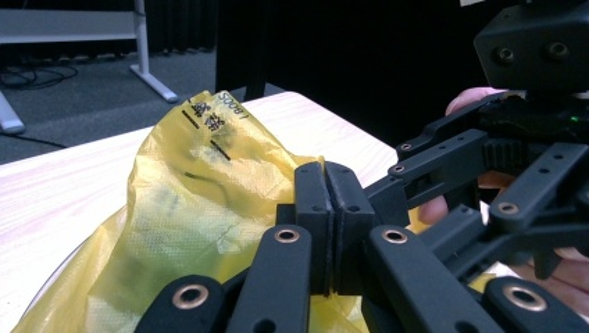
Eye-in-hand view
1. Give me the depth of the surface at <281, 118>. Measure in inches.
22.6 in
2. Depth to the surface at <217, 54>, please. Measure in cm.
147.6 cm
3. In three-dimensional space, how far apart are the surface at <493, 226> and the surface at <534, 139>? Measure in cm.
6.5 cm
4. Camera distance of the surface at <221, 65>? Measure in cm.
150.7 cm
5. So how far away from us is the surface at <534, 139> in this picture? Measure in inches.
4.9 in
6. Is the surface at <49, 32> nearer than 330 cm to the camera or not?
Yes
